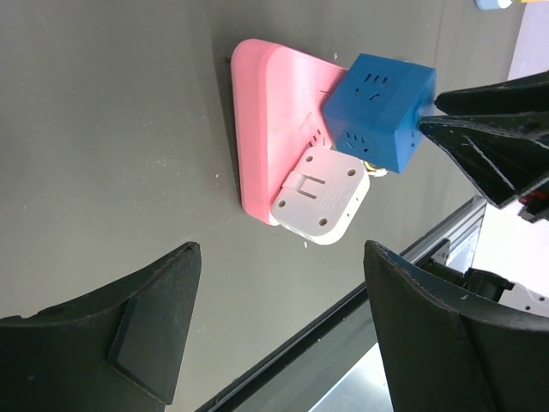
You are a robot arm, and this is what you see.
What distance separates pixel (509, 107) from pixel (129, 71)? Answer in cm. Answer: 23 cm.
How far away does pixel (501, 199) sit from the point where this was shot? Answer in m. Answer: 0.22 m.
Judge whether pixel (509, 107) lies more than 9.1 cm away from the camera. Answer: Yes.
